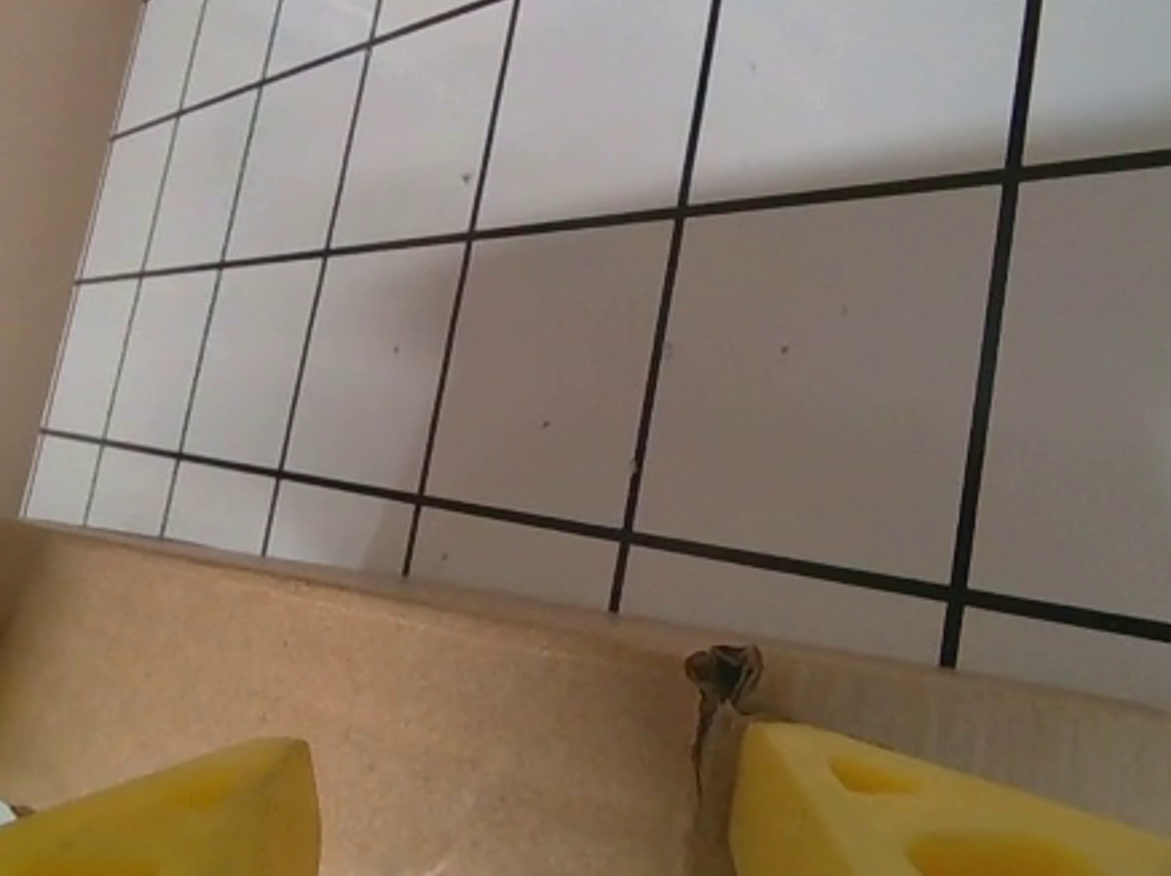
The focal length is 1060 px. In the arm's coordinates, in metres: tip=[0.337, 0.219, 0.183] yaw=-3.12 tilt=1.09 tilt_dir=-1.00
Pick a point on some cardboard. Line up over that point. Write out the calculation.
Cardboard: pixel (523, 871)
Where the gripper would land: (611, 792)
Offset right in the image ≈ -0.011 m
Offset up in the image ≈ -0.008 m
Image right, in the arm's axes = (cos(yaw), sin(yaw)) = (cos(-3.12), sin(-3.12)) = (-1.000, -0.022)
Image up, in the arm's axes = (-sin(yaw), cos(yaw)) = (0.022, -1.000)
Move = offset right * image right + offset up * image up = -0.011 * (-1.000, -0.022) + (-0.008) * (0.022, -1.000) = (0.011, 0.008) m
Goal = tip + move = (0.337, 0.219) + (0.011, 0.008) = (0.348, 0.227) m
Length of the move = sqrt(0.011^2 + 0.008^2) = 0.014 m
Lined up before the move (within 0.02 m)? 0.014 < 0.02, so yes
